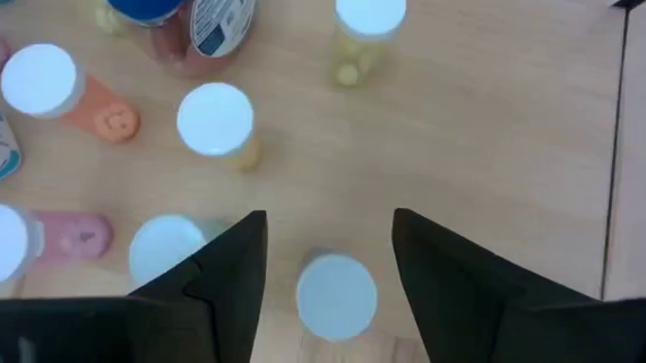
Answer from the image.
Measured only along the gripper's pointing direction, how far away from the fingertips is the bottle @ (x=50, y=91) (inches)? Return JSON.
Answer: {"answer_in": 1.3}
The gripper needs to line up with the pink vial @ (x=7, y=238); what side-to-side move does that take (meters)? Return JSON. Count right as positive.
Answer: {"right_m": -0.105}
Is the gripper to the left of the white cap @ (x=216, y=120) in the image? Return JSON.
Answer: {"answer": false}
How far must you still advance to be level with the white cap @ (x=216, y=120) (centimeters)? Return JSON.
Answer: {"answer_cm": 2.7}
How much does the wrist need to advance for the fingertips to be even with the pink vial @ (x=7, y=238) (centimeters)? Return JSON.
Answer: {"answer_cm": 0.7}
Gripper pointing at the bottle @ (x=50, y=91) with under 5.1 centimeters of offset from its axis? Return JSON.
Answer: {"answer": false}
